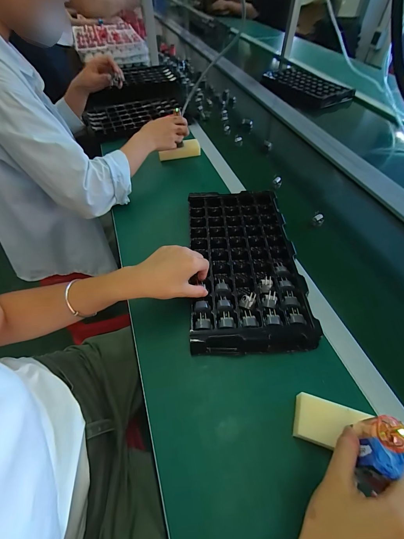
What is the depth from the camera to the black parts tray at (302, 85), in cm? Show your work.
Opposite edges: (265, 72), (342, 103)
Physical size across the line of sight ~ 34.2 cm
Size in pixels = sqrt((342 - 265)**2 + (103 - 72)**2) = 83 px
Focal length ~ 250 px
Depth = focal length * physical size / size in pixels = 250 * 34.2 / 83 = 103.0 cm
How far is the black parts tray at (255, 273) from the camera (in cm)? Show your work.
Opposite edges: (254, 192), (254, 353)
Physical size across the line of sight ~ 31.5 cm
Size in pixels = 353 - 192 = 161 px
Depth = focal length * physical size / size in pixels = 250 * 31.5 / 161 = 48.9 cm
